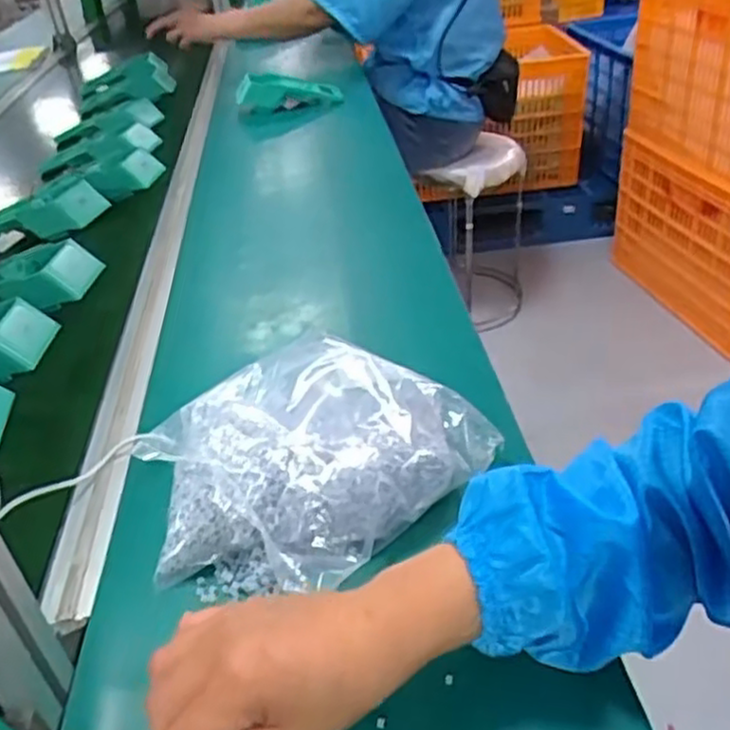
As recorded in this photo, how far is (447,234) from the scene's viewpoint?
90.88 inches

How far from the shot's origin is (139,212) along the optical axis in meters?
0.94

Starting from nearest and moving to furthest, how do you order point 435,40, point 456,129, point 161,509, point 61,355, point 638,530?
point 638,530, point 161,509, point 61,355, point 435,40, point 456,129

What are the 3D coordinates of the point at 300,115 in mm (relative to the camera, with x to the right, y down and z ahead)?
(-118, -454, 1318)

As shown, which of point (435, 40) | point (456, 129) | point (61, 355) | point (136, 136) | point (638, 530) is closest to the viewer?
point (638, 530)

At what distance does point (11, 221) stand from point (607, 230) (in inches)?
79.58

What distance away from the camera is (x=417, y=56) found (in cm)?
161.1

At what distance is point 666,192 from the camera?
1.91m

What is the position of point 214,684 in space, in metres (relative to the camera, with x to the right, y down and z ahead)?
(-0.065, 0.139, 0.314)

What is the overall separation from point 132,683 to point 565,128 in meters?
2.18

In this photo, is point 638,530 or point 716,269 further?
point 716,269

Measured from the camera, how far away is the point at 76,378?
69.0 cm

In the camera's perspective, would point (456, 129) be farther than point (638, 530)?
Yes

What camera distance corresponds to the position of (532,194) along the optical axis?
7.557 ft

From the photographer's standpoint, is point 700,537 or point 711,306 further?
point 711,306

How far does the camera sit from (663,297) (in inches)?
81.85

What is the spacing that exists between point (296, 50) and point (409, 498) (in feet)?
5.03

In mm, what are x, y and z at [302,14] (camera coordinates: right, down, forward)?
(-132, -743, 1541)

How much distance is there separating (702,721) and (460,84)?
4.353ft

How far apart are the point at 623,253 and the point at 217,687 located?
2.08 metres

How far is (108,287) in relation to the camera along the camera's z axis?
0.78 metres

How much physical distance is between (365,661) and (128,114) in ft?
3.64

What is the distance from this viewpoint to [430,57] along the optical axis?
5.265 ft
